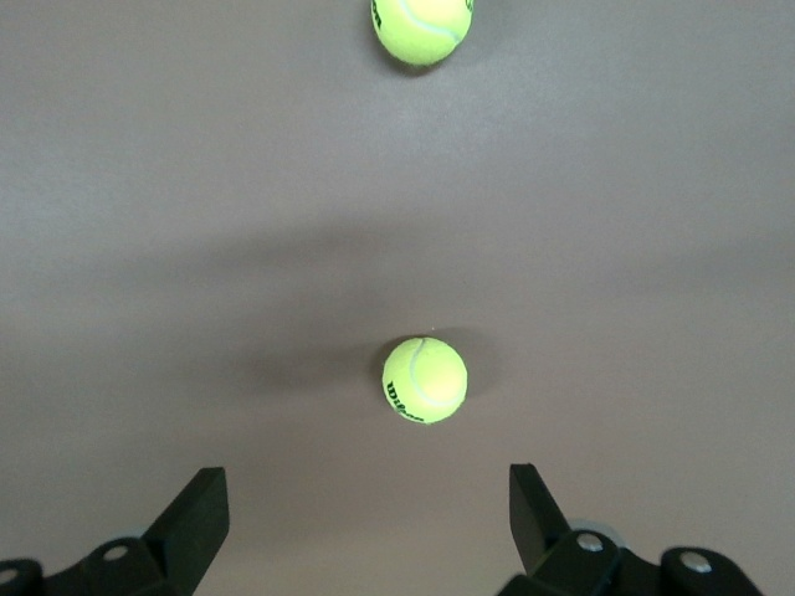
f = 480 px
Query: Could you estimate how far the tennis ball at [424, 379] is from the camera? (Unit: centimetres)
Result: Looks like 36.2 cm.
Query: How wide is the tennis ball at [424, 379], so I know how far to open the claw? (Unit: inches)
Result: Around 2.5 in, I'd say.
